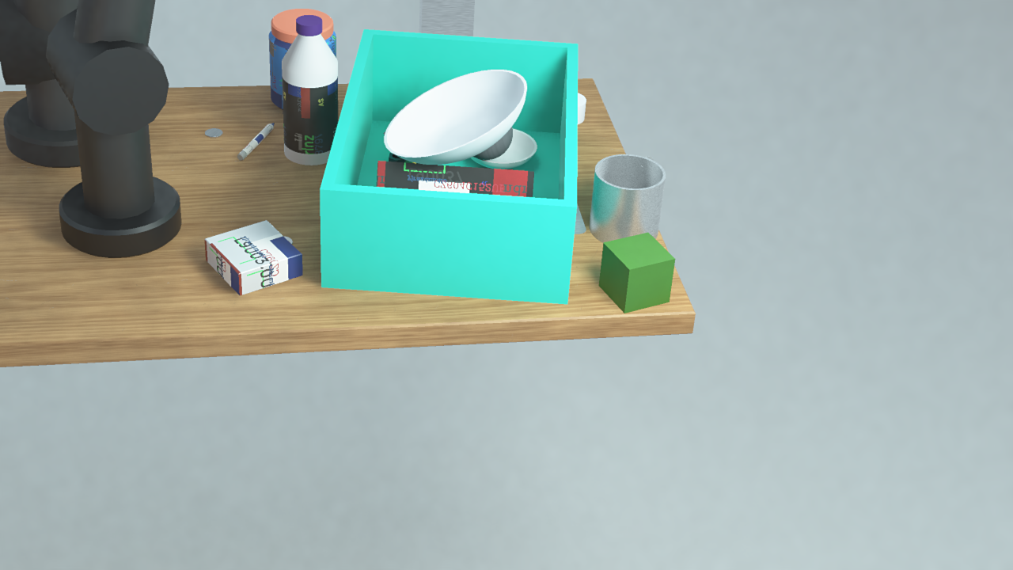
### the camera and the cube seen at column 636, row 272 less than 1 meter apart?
no

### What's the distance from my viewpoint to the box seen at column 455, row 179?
1.69 meters

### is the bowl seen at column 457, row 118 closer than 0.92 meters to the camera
no

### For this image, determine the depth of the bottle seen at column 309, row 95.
1.80 meters

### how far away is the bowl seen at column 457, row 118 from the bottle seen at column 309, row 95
0.18 meters

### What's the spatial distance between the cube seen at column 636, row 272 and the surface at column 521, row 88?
0.25 meters

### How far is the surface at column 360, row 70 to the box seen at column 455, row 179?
0.21 meters

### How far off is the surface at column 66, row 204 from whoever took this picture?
1.69 meters

